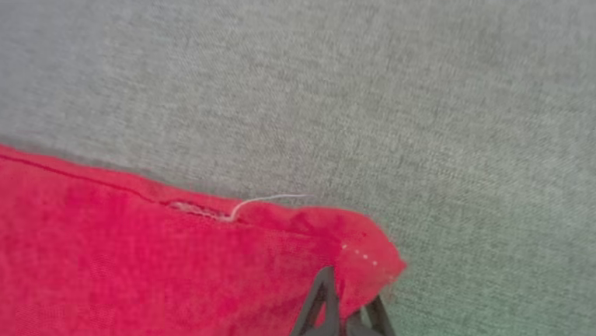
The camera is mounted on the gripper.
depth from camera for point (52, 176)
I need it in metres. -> 0.135 metres
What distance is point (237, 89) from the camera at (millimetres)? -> 147 millimetres
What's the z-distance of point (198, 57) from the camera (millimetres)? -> 156 millimetres
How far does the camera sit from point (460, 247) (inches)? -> 4.5 inches
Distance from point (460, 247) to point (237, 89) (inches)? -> 3.7 inches
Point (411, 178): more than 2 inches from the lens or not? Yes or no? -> yes
